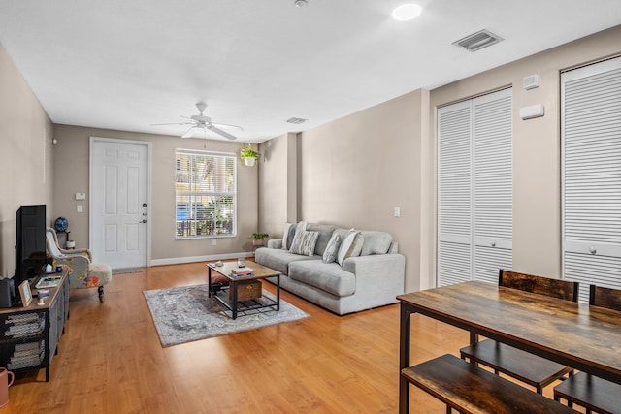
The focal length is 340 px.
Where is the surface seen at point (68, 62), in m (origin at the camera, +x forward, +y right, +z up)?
(3.21, -2.30, 1.37)

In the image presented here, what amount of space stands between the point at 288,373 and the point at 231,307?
1.54m

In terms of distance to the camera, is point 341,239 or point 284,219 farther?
point 284,219

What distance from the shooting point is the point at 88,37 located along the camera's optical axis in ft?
8.91

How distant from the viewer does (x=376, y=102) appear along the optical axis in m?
4.52

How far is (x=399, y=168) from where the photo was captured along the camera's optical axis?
429 centimetres

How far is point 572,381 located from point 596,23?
2575 mm

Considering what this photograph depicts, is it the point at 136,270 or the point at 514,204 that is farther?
the point at 136,270

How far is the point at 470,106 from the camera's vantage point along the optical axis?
3.69 meters

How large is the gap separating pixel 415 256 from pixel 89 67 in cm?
402

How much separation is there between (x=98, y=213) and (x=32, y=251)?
133 inches

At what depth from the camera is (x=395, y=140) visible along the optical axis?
4355 millimetres

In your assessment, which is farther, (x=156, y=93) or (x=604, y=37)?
(x=156, y=93)

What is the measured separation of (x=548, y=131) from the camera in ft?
9.74

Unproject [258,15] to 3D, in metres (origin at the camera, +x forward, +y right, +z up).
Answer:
(2.38, -0.37, 1.35)

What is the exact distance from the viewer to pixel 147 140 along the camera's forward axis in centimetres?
645

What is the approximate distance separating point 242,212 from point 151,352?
4.78m

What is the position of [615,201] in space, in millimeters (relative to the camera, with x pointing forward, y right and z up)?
(2629, 2373, 45)

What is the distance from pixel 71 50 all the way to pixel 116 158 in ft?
11.7

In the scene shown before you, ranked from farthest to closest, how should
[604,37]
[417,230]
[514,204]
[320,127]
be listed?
[320,127], [417,230], [514,204], [604,37]

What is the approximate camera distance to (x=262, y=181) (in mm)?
7422

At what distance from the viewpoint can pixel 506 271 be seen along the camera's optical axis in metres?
2.09

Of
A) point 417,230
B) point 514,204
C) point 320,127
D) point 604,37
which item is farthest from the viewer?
point 320,127
